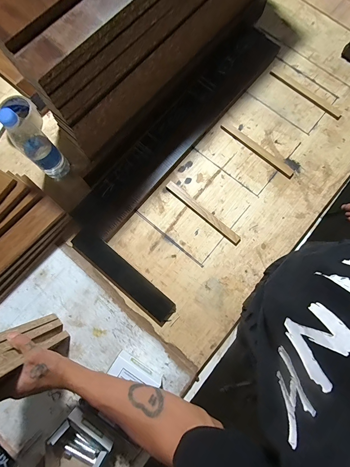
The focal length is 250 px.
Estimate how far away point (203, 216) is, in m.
0.639
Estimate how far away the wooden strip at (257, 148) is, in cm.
68.2
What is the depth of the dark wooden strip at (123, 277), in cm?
60.9
